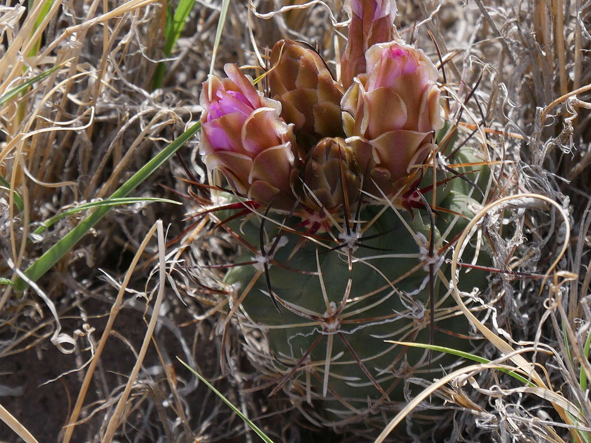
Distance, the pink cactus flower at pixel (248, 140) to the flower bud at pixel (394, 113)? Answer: The distance is about 2.6 cm.
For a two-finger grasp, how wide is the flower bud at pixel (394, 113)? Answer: Around 1.8 cm across.
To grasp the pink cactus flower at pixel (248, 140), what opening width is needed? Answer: It measures about 1.6 cm.
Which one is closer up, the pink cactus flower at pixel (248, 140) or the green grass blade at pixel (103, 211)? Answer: Looks like the pink cactus flower.
